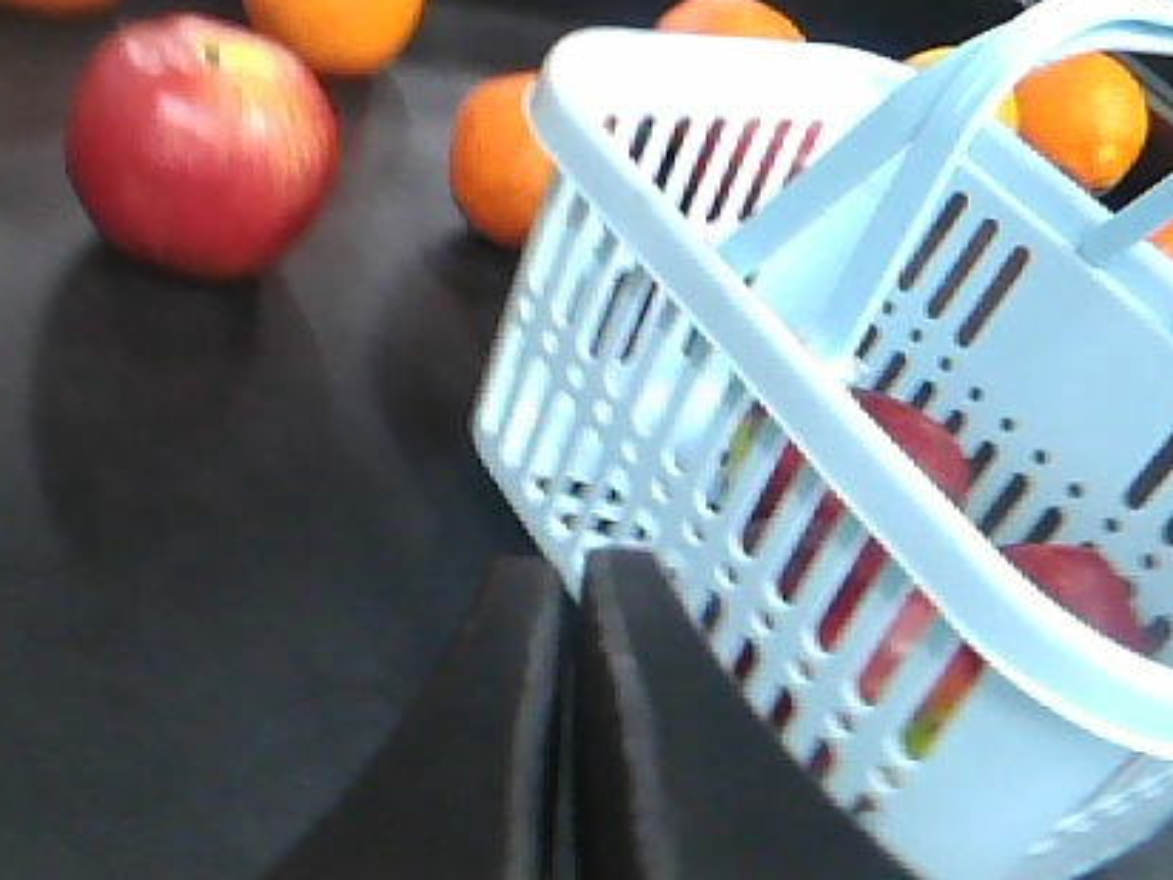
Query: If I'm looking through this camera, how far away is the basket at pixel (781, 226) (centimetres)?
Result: 35 centimetres
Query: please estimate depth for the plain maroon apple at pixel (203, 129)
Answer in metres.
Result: 0.49 metres
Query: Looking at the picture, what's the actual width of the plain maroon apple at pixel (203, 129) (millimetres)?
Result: 93 millimetres
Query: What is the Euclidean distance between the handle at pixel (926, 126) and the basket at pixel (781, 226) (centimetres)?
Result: 5 centimetres
